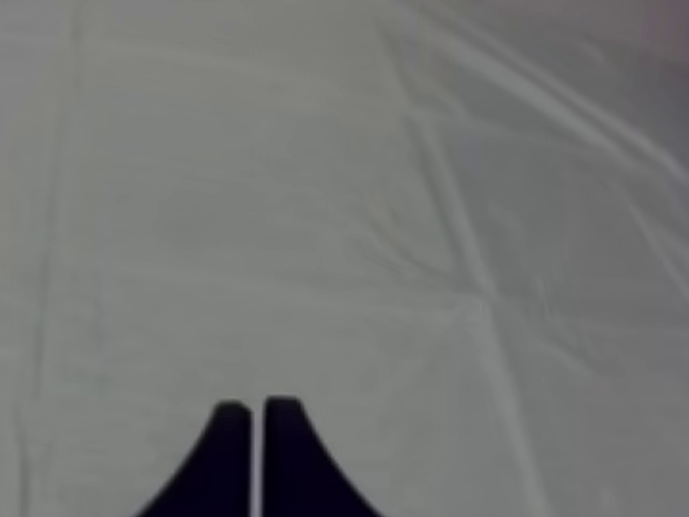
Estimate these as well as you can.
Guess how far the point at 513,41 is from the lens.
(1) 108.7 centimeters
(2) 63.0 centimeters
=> 2
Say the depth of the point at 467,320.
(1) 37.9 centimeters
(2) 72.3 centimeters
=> 1
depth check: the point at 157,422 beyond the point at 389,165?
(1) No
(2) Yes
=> 1
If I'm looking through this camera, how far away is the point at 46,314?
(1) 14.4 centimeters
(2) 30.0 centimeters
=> 2
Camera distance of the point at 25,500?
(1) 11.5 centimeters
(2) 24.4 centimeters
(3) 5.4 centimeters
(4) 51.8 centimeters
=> 2
